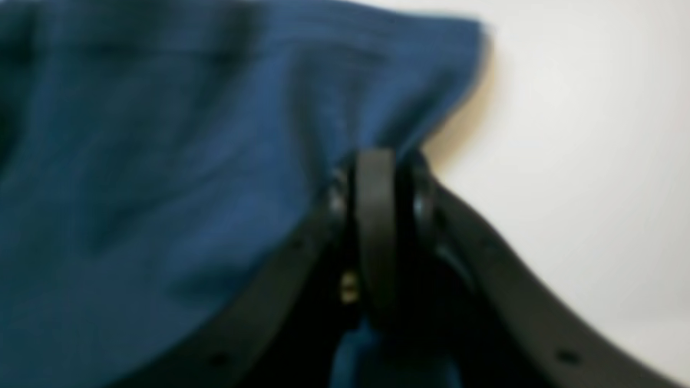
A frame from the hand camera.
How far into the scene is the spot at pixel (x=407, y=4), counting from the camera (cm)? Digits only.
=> 12.5
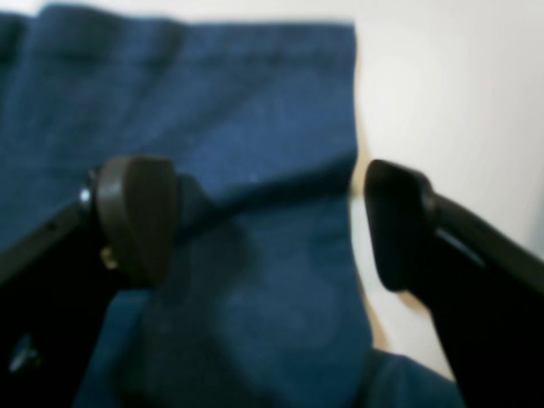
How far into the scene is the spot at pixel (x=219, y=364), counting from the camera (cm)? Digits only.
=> 9.5
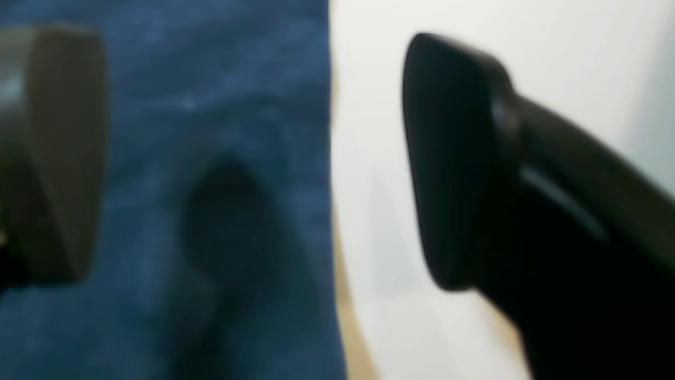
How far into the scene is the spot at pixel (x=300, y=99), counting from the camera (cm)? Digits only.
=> 15.4
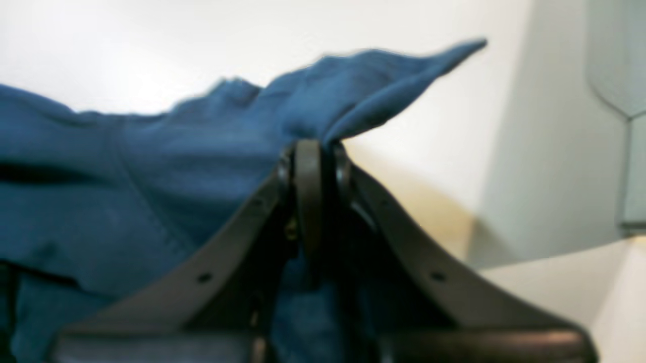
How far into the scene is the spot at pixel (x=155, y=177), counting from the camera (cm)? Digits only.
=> 15.8
